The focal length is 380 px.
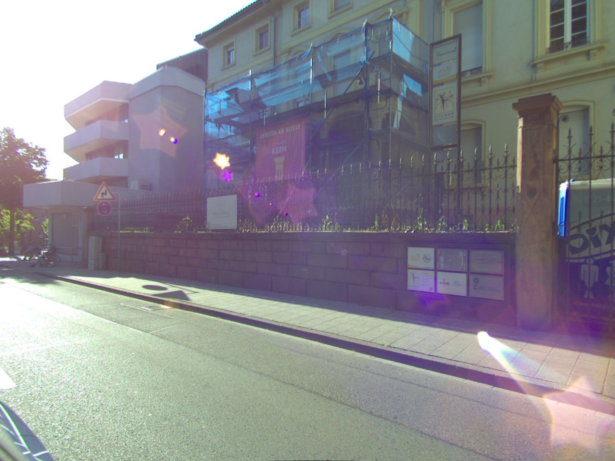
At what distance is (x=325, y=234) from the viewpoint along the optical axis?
8.55 metres

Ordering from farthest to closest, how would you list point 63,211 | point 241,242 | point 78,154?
1. point 78,154
2. point 63,211
3. point 241,242

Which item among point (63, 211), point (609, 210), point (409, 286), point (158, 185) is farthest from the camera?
point (158, 185)

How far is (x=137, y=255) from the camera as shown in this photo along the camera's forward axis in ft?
49.3

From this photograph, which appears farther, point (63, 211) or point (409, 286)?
point (63, 211)

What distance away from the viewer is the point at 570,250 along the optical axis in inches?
234

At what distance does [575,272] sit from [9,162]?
120ft

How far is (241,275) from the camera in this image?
10623 mm

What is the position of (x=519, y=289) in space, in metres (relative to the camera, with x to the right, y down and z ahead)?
(3.25, 0.88, 5.84)

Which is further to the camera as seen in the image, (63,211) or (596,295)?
(63,211)

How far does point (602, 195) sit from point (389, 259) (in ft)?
11.5

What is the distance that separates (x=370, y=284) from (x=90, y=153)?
3450 centimetres

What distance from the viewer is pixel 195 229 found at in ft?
41.1

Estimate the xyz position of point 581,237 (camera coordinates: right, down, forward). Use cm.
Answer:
(420, 10, 582)

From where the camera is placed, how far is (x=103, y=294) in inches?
411

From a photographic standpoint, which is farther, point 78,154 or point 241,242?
point 78,154

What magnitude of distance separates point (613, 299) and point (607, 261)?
1.77 ft

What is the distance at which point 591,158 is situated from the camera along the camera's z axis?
5.39 m

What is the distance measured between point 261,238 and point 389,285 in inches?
154

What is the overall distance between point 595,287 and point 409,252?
287 cm

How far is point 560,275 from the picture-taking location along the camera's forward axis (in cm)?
582

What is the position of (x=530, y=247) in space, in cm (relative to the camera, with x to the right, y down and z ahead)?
(337, 25, 573)

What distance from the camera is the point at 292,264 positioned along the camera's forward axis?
30.4 feet
